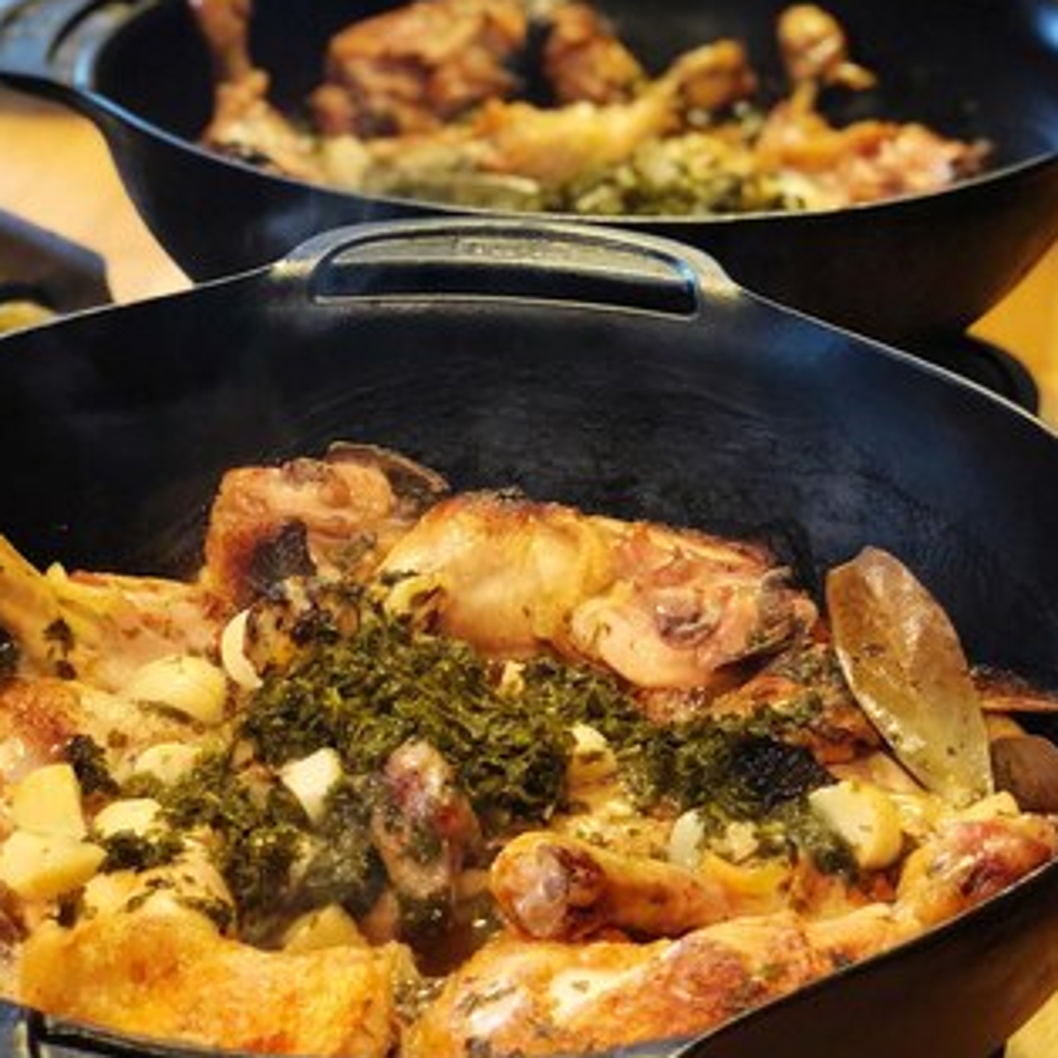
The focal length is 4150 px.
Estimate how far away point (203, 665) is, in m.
1.191
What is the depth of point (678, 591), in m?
1.215
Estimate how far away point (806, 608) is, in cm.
121.3
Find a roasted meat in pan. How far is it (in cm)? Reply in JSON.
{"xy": [429, 769], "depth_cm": 111.3}
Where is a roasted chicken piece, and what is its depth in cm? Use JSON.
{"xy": [709, 958], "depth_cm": 103.9}
